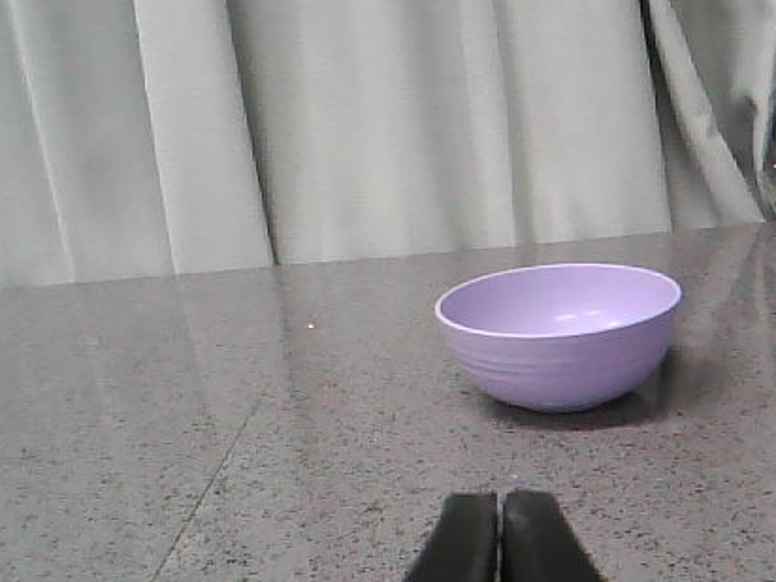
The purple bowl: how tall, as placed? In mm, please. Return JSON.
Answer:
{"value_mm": 60}
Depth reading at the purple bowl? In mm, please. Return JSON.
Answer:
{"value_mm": 455}
